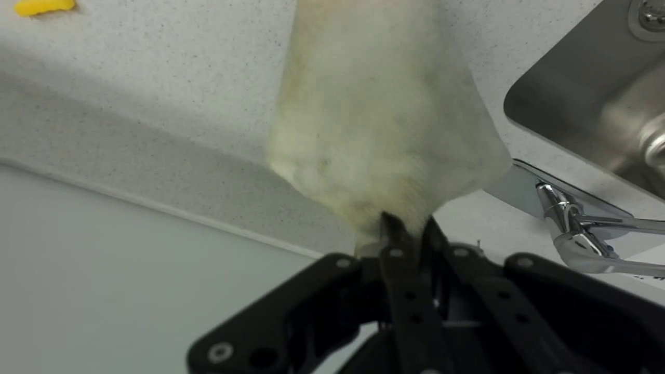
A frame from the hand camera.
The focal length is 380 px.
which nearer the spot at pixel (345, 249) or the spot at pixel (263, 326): the spot at pixel (263, 326)
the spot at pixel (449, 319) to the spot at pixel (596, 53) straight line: 337 mm
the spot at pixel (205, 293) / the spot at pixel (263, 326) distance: 322 mm
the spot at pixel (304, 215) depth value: 471 mm
